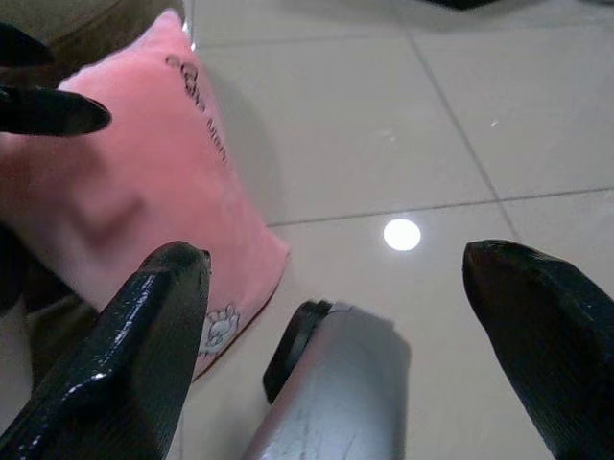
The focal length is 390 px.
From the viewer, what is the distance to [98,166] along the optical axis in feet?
0.993

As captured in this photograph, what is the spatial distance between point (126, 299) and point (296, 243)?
0.526 metres

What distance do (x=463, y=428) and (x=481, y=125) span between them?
553 mm

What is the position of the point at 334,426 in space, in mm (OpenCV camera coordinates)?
(10, 75, 146)

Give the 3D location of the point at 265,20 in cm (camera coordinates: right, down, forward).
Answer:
(-9.9, -48.6, 91.1)

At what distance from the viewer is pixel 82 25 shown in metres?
0.357

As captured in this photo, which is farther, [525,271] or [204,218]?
[204,218]

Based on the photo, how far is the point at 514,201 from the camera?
0.653 meters

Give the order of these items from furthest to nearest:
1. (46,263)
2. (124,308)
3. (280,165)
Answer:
(280,165) → (46,263) → (124,308)

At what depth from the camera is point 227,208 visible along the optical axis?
418mm

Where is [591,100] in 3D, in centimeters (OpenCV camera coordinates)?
(58.5, -26.1, 79.9)

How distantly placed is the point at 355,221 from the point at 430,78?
40.5cm

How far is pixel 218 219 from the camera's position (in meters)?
0.406

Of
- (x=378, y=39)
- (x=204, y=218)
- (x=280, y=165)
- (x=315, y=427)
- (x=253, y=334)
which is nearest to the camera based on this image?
(x=315, y=427)

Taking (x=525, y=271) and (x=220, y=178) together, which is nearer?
(x=525, y=271)

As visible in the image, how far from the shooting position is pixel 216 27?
889 millimetres

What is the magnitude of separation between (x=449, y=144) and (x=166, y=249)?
2.362ft

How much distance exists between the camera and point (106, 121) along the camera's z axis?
0.261m

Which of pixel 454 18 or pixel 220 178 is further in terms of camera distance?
pixel 454 18

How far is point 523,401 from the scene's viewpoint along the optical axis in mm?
80

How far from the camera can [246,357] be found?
1.623 feet

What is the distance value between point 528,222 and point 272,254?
42.0 centimetres
